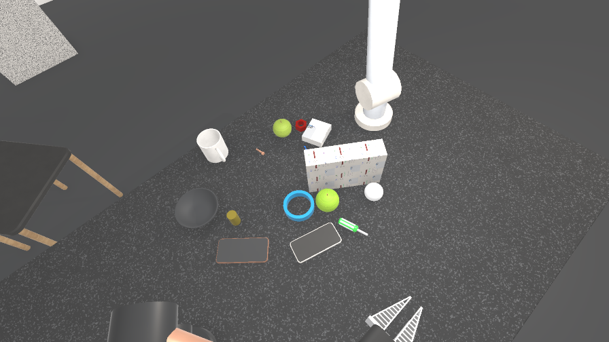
Let me know the depth of the phone at column 242, row 250.
89.9 cm from the camera.
When you look at this picture and think about how far things are from the camera, which would you say is nearer, the spot at column 232, row 64 or the spot at column 296, row 173?
The spot at column 296, row 173 is closest.
Farther one, the spot at column 351, row 76 or the spot at column 230, row 180?
Probably the spot at column 351, row 76.
quick q: the bowl at column 196, row 207 under 50 cm from the cam? (yes/no)
No
What's the distance from my viewpoint to the screwdriver at column 350, row 226?
The screwdriver at column 350, row 226 sits about 90.0 cm away.
Tell me if the spot at column 485, row 162 is nearer to the camera than 230 cm. (yes/no)
Yes
Please give distance of the screwdriver at column 350, row 226 from the bowl at column 196, row 207.
It's about 48.8 cm.
Looking at this photo, what's the depth of the spot at column 347, row 186?
About 98.6 cm from the camera.
